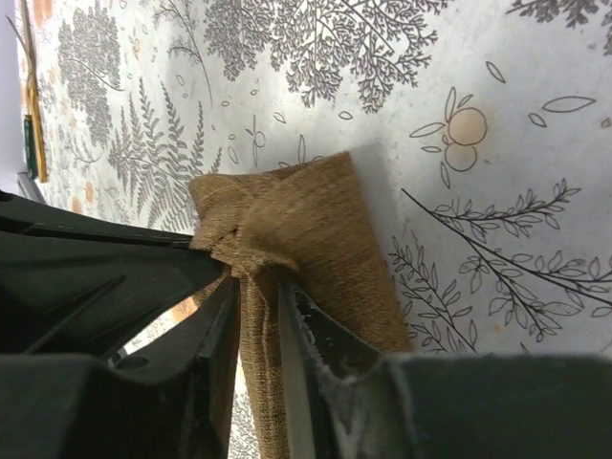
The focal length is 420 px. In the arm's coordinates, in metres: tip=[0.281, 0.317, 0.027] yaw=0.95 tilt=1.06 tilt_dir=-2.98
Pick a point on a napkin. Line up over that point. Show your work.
Napkin: pixel (311, 226)
Going straight down, the gripper lands at: (305, 272)
Gap right in the picture ≈ 0.022 m
Gap up in the picture ≈ 0.024 m
Picture right, in the arm's axes = (cos(yaw), sin(yaw)) = (cos(0.95), sin(0.95)) = (0.582, 0.813)
Picture up, in the arm's axes = (-sin(yaw), cos(yaw)) = (-0.813, 0.582)
Move = gap right * picture right + gap up * picture up = 0.022 * (0.582, 0.813) + 0.024 * (-0.813, 0.582) = (-0.007, 0.032) m
Goal = tip + move = (0.281, 0.317) + (-0.007, 0.032) = (0.274, 0.349) m
Length of the move = sqrt((-0.007)^2 + 0.032^2) = 0.033 m
Lined up before moving (within 0.02 m)? 0.033 >= 0.02, so no
